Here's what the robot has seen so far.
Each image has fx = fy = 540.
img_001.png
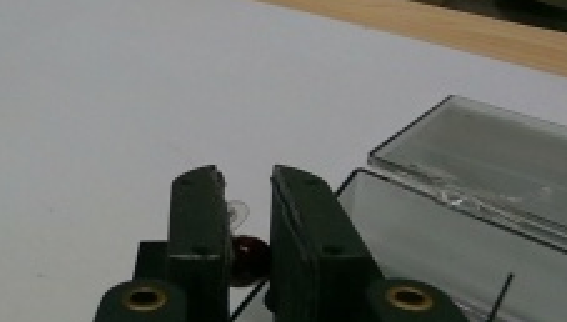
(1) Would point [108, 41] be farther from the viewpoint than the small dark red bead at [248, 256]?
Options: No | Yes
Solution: Yes
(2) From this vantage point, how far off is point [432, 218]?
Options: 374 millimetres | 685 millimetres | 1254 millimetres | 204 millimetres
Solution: 204 millimetres
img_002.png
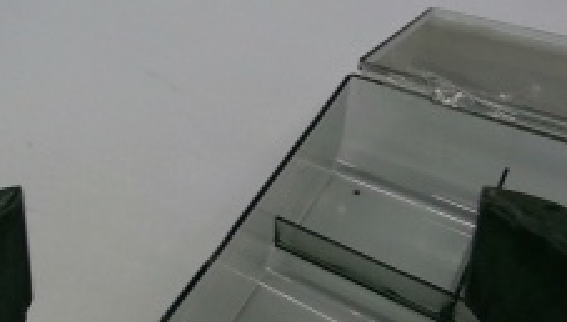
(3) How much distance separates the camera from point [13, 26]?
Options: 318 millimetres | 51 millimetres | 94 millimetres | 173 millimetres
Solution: 318 millimetres
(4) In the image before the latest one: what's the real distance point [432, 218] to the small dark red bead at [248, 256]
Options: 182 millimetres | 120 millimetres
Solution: 120 millimetres
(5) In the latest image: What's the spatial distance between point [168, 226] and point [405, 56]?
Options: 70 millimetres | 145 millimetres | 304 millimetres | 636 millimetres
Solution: 145 millimetres
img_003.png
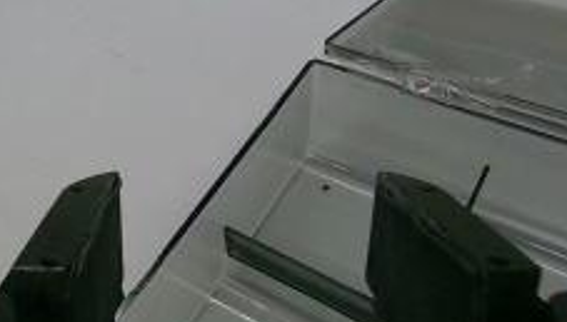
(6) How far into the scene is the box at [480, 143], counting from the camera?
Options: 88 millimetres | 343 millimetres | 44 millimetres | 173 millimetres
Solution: 173 millimetres
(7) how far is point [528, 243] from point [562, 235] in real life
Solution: 10 millimetres
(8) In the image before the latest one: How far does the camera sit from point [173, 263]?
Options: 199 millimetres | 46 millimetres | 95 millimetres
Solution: 199 millimetres
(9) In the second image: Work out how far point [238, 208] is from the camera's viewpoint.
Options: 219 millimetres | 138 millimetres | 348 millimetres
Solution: 219 millimetres
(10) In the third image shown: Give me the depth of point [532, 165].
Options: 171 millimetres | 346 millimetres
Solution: 171 millimetres
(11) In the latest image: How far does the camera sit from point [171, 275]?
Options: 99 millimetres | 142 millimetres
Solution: 142 millimetres
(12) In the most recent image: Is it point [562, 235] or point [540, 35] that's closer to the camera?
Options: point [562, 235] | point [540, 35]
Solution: point [562, 235]
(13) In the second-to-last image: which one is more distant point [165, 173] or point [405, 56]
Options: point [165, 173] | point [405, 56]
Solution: point [405, 56]
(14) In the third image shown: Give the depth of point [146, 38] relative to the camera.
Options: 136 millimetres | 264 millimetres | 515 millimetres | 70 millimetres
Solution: 264 millimetres
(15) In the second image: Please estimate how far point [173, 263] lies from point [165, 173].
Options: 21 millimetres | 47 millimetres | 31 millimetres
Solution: 47 millimetres
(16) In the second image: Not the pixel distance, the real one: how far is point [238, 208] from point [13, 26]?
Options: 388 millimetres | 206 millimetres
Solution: 206 millimetres
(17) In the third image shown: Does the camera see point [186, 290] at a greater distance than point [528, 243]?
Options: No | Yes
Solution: No
